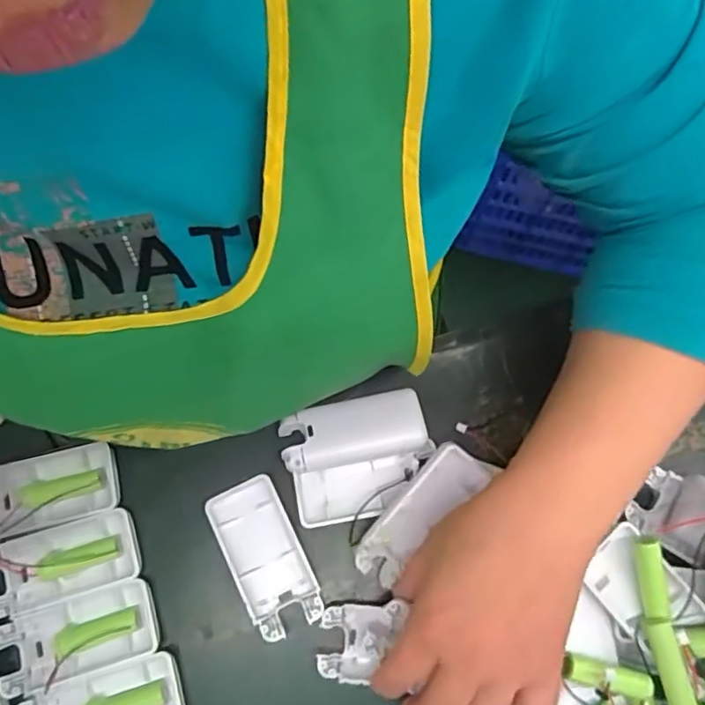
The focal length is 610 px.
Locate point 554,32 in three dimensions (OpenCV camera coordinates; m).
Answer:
(0.075, -0.119, 0.227)

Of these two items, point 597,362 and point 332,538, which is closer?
point 597,362

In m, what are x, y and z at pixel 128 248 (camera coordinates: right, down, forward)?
(-0.095, -0.044, 0.257)

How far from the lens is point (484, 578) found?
296mm

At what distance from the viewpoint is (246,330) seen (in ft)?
0.92

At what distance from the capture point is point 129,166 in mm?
230

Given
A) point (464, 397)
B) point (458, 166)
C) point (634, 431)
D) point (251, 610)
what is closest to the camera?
point (458, 166)

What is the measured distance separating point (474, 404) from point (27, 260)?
0.29 meters

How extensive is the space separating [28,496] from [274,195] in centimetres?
27.9

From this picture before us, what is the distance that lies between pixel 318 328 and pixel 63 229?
117mm

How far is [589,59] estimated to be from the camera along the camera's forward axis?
23.8 cm

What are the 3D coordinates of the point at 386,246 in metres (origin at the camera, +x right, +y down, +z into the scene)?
(0.015, -0.048, 0.275)

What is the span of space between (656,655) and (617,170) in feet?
0.85

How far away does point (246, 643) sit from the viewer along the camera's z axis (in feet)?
1.26

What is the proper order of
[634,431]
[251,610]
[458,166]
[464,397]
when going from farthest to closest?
[464,397] → [251,610] → [634,431] → [458,166]

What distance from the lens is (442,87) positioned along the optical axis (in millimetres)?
233

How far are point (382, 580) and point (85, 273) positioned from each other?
24.9 cm

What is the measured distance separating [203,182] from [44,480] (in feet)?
0.89

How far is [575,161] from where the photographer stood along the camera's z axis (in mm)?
301

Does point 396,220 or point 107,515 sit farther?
point 107,515

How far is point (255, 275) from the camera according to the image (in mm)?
257

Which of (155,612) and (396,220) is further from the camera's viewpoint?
(155,612)

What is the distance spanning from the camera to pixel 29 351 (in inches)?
10.51
